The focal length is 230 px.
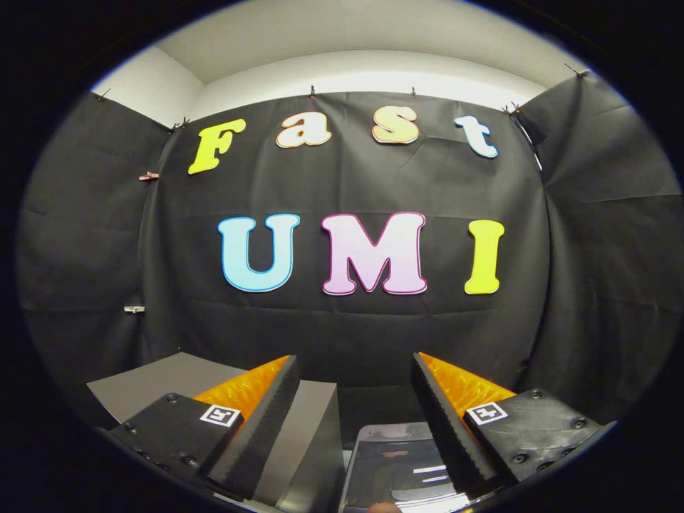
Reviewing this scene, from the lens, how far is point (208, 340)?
2.131ft

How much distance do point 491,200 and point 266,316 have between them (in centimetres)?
81.4

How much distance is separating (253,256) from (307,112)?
61.7cm

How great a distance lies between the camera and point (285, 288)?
0.636m

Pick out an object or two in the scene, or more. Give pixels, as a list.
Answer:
- grey box [181,377]
- glossy dark panel [398,467]

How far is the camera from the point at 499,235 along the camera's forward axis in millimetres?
592

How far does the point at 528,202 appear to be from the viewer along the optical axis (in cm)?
58.8

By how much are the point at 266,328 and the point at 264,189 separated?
487mm

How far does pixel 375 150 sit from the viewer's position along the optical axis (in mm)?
640

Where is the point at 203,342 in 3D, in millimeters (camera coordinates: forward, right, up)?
(651, -502, -344)

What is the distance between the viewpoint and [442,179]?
0.617 meters

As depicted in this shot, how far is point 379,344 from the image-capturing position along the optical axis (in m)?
0.603

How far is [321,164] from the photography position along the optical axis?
0.653m

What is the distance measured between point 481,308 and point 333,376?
0.508 m

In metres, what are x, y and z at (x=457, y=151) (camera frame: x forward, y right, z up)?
(0.617, 0.375, 0.407)
